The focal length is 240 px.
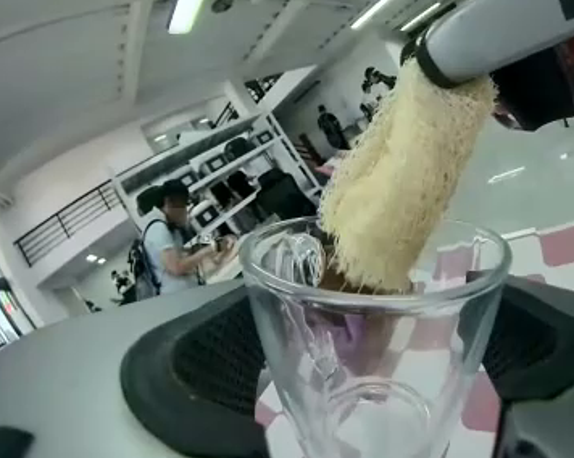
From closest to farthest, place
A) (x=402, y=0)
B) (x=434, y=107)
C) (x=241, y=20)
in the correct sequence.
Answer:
1. (x=434, y=107)
2. (x=241, y=20)
3. (x=402, y=0)

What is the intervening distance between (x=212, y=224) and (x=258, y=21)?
2535 millimetres

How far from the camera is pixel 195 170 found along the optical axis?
2647mm

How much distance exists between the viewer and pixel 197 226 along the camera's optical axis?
2.617 meters

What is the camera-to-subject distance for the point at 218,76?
3215 mm

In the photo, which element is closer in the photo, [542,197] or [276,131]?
[542,197]

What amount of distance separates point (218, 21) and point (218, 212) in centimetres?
208.9

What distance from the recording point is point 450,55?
0.054 m

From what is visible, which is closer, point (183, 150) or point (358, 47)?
point (183, 150)

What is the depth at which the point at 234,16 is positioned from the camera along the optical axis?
221.2cm

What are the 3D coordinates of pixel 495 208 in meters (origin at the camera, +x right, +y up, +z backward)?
(1.514, 0.062, -1.379)

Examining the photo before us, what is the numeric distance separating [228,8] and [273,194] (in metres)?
1.824

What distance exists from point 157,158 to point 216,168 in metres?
0.621

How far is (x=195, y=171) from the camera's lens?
264.0cm

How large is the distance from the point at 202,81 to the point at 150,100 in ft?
2.531

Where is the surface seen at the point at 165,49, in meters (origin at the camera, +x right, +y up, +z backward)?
(-1.470, 1.777, -2.225)

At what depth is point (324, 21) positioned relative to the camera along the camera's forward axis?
3.115 meters

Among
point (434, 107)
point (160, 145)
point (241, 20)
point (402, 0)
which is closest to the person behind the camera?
point (434, 107)

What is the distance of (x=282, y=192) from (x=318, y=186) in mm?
675

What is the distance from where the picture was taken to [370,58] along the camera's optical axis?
4128 mm

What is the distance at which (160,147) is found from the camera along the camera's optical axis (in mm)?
7865

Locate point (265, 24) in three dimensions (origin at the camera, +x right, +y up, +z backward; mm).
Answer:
(-496, 2633, -2632)

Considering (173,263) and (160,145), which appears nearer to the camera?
(173,263)
